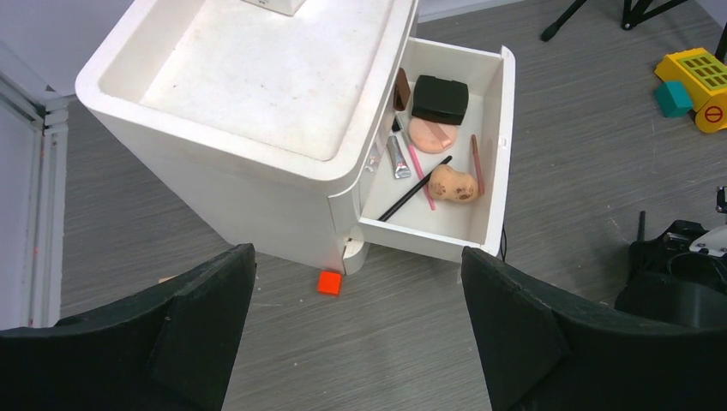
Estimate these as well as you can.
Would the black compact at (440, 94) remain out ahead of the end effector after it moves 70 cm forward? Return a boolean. false
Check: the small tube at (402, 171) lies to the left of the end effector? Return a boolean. false
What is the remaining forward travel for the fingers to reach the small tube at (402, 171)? approximately 22.5 cm
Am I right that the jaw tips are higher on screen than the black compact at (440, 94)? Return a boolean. false
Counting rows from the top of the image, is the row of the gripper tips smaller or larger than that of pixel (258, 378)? smaller
